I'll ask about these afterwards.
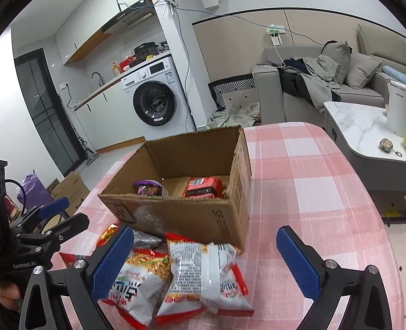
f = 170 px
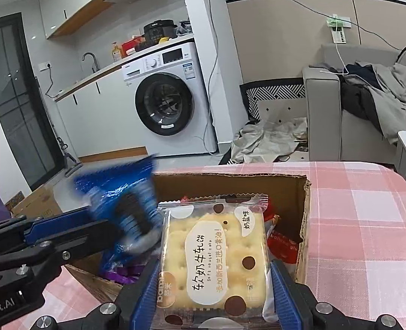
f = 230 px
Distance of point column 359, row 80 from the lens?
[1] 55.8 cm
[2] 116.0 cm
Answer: [2] 116.0 cm
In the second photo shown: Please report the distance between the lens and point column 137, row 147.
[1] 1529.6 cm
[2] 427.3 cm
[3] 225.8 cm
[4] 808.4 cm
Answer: [3] 225.8 cm
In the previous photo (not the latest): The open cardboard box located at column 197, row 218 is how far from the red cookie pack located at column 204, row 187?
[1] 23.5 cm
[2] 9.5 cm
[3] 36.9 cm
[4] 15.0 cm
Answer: [2] 9.5 cm
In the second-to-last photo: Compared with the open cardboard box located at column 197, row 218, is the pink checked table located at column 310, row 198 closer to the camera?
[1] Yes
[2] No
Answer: [2] No
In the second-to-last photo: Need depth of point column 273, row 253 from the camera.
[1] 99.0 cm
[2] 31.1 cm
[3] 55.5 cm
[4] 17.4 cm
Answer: [4] 17.4 cm
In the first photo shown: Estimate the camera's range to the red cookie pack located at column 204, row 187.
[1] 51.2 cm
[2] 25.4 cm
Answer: [2] 25.4 cm
